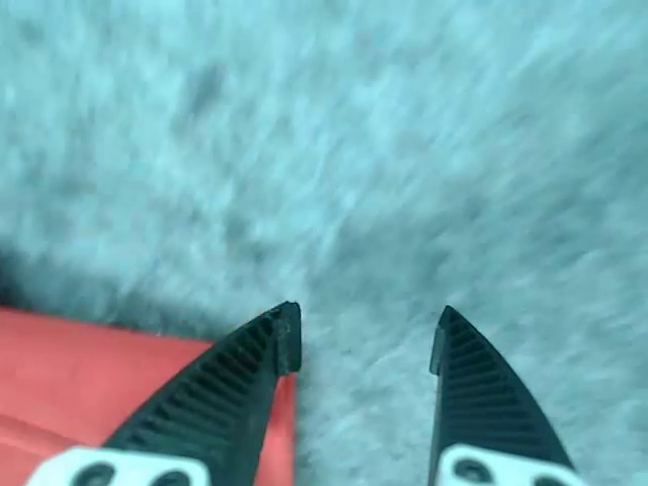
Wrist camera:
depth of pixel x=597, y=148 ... 10.0 cm
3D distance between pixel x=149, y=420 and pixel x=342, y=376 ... 6.9 cm
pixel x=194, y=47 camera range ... 9.5 cm
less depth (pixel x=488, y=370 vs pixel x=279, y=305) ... pixel x=488, y=370
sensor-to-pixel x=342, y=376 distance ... 14.2 cm
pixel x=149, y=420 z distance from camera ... 8.4 cm
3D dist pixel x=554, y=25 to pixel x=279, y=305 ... 9.2 cm
